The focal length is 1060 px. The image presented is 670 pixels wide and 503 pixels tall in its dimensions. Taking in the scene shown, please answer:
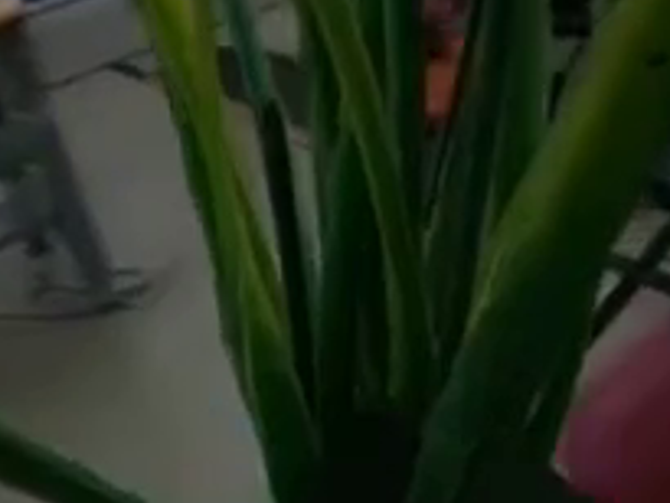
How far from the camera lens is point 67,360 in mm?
2739

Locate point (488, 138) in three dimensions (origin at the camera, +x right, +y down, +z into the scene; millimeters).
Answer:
(15, -11, 101)

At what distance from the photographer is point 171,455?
2.281 m

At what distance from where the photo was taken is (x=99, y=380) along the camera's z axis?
8.610 feet

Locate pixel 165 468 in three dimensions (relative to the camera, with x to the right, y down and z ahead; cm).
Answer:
(-36.1, 46.2, 224.0)

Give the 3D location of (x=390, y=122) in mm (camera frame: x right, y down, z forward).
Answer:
(5, -12, 101)

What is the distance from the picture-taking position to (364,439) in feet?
0.319

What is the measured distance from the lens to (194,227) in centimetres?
328.2

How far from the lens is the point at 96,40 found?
4.862 meters

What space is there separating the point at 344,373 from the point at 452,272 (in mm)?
14

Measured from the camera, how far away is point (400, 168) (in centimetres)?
10.1

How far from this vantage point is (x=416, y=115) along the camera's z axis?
102 mm

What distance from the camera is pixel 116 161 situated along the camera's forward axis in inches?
153.70
